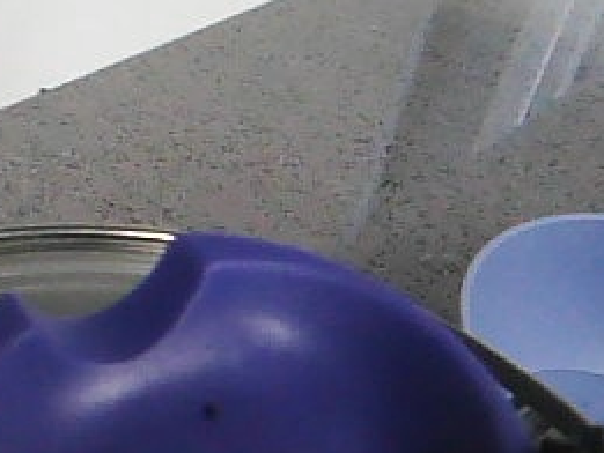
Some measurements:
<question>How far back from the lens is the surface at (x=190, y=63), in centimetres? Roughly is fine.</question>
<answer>54</answer>
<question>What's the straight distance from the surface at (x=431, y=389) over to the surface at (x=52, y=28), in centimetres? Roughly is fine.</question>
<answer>38</answer>
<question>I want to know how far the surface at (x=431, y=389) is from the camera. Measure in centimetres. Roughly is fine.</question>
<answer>13</answer>
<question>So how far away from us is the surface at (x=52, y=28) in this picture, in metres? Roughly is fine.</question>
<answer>0.47</answer>
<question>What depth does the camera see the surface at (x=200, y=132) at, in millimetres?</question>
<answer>497</answer>
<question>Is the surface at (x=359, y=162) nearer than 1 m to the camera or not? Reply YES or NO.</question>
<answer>YES</answer>
